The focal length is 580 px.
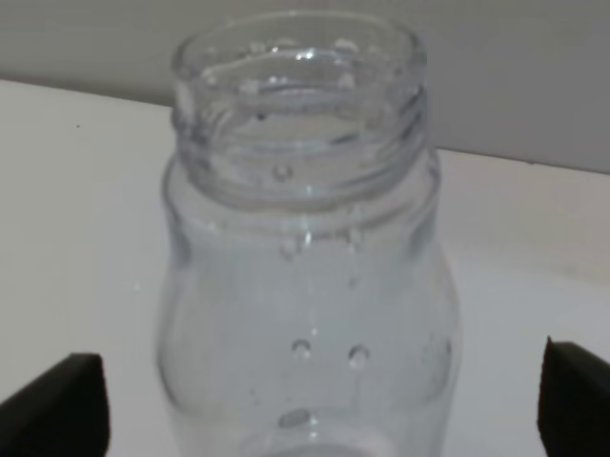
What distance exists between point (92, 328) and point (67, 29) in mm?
295

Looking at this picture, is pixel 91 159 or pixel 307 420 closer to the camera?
pixel 307 420

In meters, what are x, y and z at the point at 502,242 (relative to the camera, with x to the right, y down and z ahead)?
(0.112, 0.007, 0.334)

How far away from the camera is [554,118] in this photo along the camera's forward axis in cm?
36.7

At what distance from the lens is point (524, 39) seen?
349mm

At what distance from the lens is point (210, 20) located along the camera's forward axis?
0.427 m

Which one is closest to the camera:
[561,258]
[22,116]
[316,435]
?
[316,435]

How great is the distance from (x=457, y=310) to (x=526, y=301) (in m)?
0.037

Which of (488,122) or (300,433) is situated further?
(488,122)

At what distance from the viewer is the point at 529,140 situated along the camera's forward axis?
38.2 cm

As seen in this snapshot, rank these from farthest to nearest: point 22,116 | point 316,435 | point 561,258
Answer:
point 22,116 > point 561,258 > point 316,435

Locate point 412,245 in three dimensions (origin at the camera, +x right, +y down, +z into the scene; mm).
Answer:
(59, 9, 325)

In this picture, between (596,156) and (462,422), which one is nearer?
(462,422)

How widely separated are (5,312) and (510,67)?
1.036 ft

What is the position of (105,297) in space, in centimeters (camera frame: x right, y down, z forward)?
(-10.1, 3.4, 29.4)

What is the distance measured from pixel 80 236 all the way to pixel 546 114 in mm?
291

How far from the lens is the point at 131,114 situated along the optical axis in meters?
0.458

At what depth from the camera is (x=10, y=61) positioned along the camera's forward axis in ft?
1.680

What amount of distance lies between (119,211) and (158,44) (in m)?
0.169

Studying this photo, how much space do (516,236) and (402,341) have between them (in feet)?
0.362

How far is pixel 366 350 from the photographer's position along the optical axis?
269 mm

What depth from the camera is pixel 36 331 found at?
10.82 inches

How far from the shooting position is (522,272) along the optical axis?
0.314m
